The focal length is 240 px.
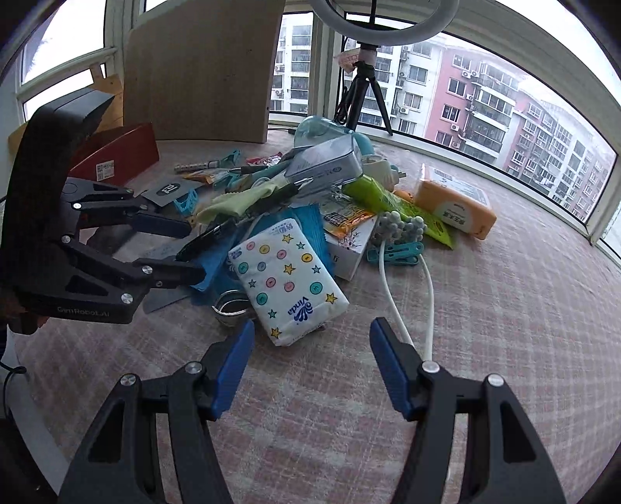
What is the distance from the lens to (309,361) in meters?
0.159

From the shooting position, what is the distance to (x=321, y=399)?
14.0 centimetres

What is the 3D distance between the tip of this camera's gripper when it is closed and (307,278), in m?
0.031

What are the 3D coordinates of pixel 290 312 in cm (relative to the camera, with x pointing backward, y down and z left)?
(-14.1, 3.3, 1.2)

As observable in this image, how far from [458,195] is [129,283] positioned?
1.058ft

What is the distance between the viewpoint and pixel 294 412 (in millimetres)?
133

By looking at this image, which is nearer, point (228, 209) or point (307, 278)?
point (307, 278)

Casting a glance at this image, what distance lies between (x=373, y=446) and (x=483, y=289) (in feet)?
0.639

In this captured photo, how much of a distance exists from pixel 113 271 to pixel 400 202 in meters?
0.262

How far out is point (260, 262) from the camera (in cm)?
15.2

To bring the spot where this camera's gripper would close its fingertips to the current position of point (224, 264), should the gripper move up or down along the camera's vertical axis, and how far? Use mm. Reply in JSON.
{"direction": "up", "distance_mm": 32}

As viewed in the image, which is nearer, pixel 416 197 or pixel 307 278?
pixel 307 278

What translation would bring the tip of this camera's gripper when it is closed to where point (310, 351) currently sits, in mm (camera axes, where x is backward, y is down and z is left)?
(-35, 31, 2)

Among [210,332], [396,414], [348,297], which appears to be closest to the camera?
[396,414]

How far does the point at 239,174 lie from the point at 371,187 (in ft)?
0.588

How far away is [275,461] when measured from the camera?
108 mm

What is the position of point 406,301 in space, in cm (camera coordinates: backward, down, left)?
(-19.6, 3.8, -8.4)

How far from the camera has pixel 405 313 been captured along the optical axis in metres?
0.188

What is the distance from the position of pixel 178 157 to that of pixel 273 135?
0.209m

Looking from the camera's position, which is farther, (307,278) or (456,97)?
(456,97)

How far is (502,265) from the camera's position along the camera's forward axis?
23.5 centimetres

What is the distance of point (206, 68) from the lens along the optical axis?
0.355m

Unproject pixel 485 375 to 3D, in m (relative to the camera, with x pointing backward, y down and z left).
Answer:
(-0.145, 0.100, -0.149)

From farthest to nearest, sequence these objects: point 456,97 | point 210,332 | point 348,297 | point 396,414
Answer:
point 456,97, point 348,297, point 210,332, point 396,414

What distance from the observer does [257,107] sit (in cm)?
38.8

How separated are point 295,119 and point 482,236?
0.476 metres

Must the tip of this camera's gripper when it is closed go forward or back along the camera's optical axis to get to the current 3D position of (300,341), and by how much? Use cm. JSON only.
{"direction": "forward", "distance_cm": 4.0}
